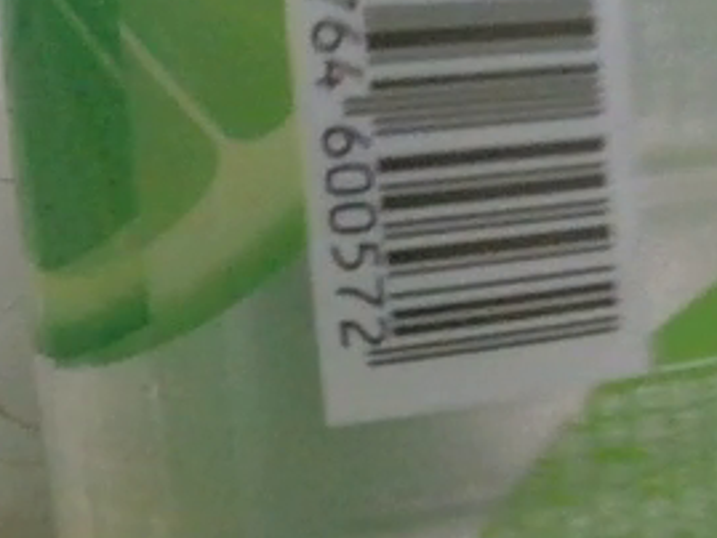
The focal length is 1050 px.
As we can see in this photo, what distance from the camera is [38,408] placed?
105 mm

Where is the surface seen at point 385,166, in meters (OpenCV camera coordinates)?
(0.001, -0.005, 0.055)

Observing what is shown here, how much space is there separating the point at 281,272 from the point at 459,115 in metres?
0.013

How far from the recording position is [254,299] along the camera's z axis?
0.188ft

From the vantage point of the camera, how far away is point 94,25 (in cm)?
5.7

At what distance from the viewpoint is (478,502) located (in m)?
0.058

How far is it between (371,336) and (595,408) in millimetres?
13

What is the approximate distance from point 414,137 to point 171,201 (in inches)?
0.53

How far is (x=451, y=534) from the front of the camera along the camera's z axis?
2.31 inches

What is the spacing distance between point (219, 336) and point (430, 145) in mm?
15

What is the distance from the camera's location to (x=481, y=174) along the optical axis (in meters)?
0.056

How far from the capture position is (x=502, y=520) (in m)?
0.059

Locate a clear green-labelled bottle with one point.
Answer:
(457, 243)

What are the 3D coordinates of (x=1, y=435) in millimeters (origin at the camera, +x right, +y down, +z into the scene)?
(-34, 16, 105)

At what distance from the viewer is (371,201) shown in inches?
2.19
